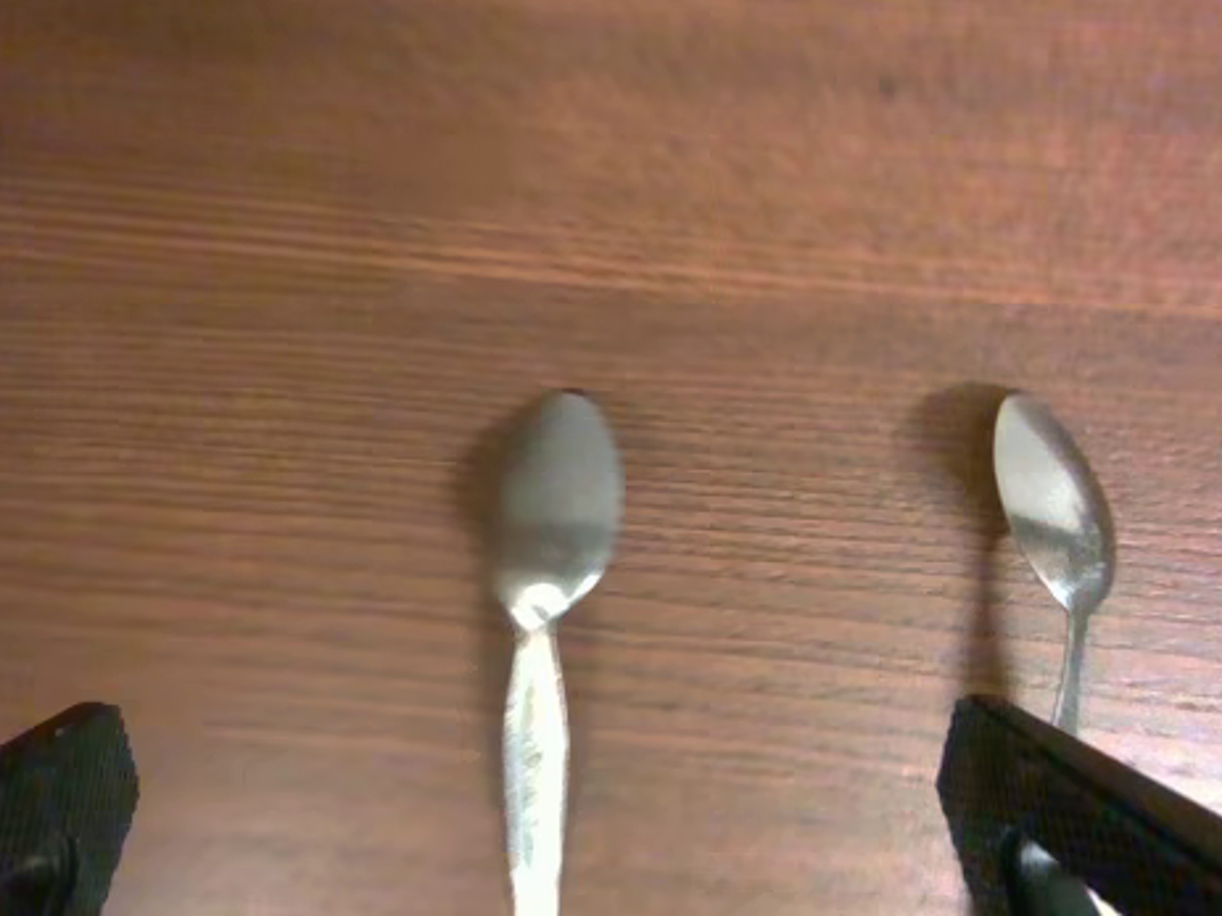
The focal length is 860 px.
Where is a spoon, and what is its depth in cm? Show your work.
Location: (560, 489)
Edge pixels: (509, 862), (576, 394)
Size in the image = √((576 - 509)² + (862 - 394)²) = 473 px
Physical size ≈ 10.5 cm
Depth = focal length × physical size / size in the image = 860 × 10.5 / 473 = 19.1 cm
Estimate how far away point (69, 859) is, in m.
0.084
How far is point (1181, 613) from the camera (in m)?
0.173
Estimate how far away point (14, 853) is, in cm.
7.5
